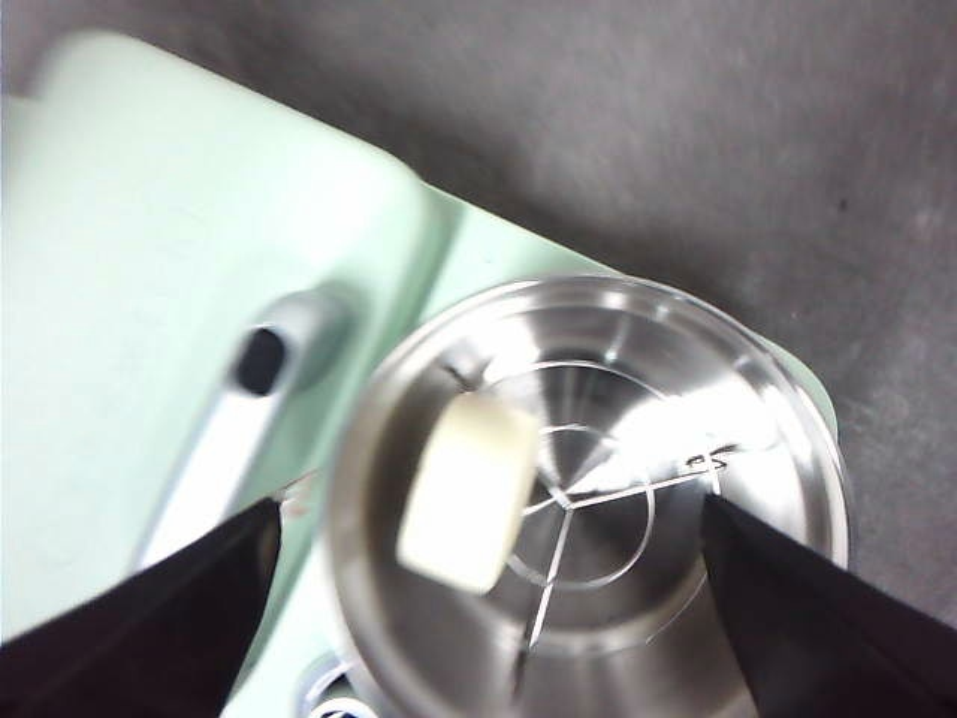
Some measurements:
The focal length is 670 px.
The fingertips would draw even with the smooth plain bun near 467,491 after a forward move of 3.0 in.
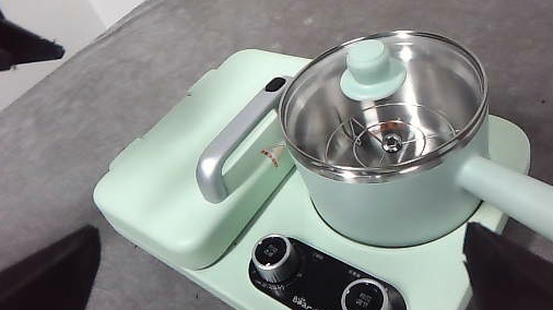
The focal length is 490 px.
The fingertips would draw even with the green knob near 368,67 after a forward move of 9.4 in.
